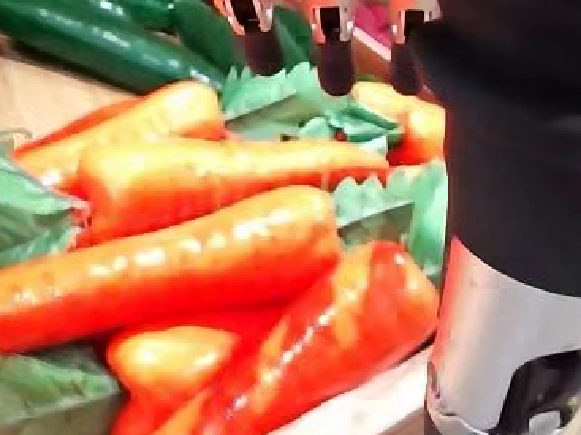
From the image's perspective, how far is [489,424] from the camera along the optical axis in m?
0.073

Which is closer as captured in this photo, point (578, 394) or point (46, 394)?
point (578, 394)

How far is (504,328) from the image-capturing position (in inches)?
2.42

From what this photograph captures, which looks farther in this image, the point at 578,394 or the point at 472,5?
the point at 578,394

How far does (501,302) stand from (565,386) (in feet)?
0.061

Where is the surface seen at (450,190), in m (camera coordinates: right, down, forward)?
(0.023, -0.004, 0.066)

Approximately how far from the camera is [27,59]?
1.130ft

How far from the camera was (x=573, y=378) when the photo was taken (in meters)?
0.064

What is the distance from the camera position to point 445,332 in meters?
0.074

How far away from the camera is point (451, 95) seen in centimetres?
5.3

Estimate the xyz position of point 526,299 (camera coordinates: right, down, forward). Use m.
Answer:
(0.030, 0.011, 0.057)

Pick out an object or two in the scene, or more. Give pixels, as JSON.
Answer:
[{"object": "carrots", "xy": [165, 269]}]

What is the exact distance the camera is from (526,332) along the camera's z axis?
0.060 m

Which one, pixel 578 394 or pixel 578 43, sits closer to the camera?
pixel 578 43

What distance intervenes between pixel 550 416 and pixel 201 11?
1.305 ft

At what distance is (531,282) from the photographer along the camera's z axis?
0.183ft

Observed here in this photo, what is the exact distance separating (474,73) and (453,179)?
1.7 cm

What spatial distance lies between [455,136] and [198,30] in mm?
372
